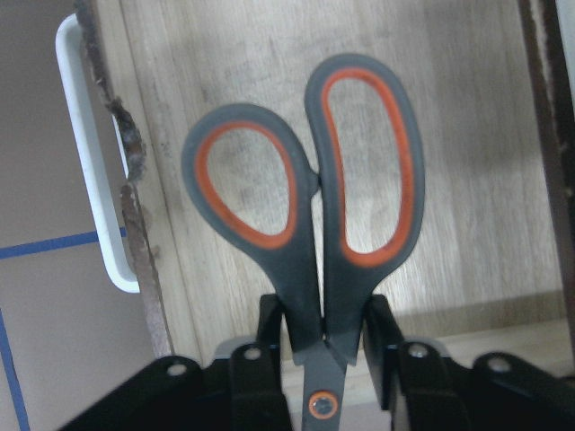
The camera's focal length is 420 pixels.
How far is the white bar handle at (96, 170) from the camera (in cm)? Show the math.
True size ≈ 16.1 cm
Edges: (63, 20), (124, 291)
Size in pixels = √((124 − 63)² + (291 − 20)²) = 278 px
Distance from the camera = focal length × true size / size in pixels = 420 × 16.1 / 278 = 24.3 cm
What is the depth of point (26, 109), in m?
0.374
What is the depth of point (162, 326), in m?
0.215
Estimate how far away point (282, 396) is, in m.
0.085
